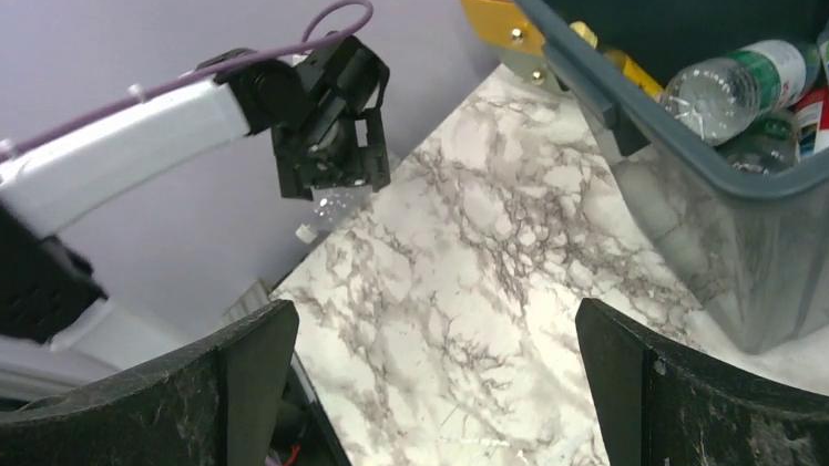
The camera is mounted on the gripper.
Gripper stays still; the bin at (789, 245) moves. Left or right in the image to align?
left

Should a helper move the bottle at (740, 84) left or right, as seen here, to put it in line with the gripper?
left

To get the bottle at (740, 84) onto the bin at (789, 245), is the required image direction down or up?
down

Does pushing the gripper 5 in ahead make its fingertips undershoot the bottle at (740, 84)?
yes

